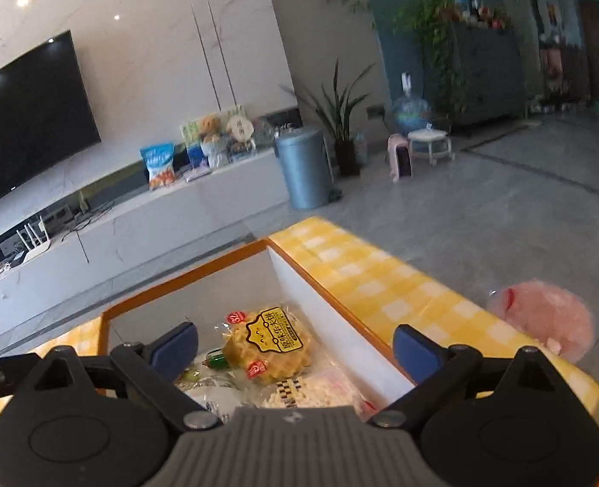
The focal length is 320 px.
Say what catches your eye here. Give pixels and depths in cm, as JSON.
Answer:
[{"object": "waffle pack", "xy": [269, 347], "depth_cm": 30.4}]

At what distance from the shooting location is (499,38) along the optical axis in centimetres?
200.5

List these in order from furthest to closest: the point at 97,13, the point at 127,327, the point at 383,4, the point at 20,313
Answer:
the point at 383,4
the point at 20,313
the point at 97,13
the point at 127,327

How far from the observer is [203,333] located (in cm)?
36.8

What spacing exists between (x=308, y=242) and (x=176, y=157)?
1.442 m

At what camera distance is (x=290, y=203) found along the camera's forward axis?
70.75 inches

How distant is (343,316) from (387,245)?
1.035 meters

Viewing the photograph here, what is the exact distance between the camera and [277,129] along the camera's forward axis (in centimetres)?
185.9

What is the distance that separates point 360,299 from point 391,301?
40 millimetres

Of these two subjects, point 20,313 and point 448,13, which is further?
point 448,13

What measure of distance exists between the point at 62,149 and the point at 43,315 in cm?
91.6

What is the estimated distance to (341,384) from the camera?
26.6cm

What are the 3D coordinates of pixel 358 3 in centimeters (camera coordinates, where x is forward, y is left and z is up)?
(178.0, -41.9, 167.8)

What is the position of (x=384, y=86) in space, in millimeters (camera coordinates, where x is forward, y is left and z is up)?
(2113, -621, 1142)

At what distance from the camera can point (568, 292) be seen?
485 millimetres

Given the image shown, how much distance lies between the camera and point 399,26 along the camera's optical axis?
1.866 meters

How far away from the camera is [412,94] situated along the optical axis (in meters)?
2.027

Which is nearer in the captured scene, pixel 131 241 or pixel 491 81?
pixel 131 241
